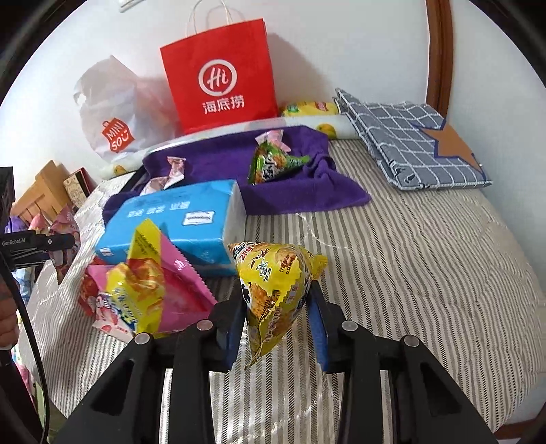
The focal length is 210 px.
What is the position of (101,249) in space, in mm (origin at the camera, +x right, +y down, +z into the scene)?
(-180, 17, 159)

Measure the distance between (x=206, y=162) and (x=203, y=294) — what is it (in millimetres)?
287

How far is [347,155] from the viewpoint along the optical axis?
0.340 meters

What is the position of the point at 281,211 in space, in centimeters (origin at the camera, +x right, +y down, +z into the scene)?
(0.5, -2.5, 24.5)

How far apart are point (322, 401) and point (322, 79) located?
602mm

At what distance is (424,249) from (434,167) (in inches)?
6.51

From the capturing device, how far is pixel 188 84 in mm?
340

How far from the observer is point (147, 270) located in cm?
13.0

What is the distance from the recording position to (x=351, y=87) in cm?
43.3

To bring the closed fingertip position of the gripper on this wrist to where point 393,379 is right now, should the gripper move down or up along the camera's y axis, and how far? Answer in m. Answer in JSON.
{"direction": "down", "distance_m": 0.019}

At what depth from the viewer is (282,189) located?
0.742 ft

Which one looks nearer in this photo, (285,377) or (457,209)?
(285,377)

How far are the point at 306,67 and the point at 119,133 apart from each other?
48.8cm

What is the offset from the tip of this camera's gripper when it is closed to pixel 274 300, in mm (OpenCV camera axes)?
(-2, -6, -37)

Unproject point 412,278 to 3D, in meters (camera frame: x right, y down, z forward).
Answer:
(0.128, 0.043, 0.168)

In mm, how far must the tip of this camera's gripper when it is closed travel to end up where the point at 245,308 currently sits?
34

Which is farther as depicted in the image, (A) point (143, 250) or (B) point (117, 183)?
(B) point (117, 183)

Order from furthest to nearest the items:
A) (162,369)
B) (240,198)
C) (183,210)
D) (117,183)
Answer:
(117,183) → (240,198) → (183,210) → (162,369)

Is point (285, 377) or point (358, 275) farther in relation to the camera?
point (358, 275)

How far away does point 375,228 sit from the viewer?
215mm

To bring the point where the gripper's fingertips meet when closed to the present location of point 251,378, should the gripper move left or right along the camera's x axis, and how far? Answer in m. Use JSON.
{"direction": "left", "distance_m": 0.020}

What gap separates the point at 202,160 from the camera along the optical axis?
1.220 ft

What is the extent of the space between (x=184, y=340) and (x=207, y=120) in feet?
1.543

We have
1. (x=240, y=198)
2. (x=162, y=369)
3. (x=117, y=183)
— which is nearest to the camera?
(x=162, y=369)

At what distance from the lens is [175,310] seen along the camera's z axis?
129mm

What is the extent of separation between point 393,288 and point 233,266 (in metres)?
0.145

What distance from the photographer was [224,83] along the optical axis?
34.7 centimetres
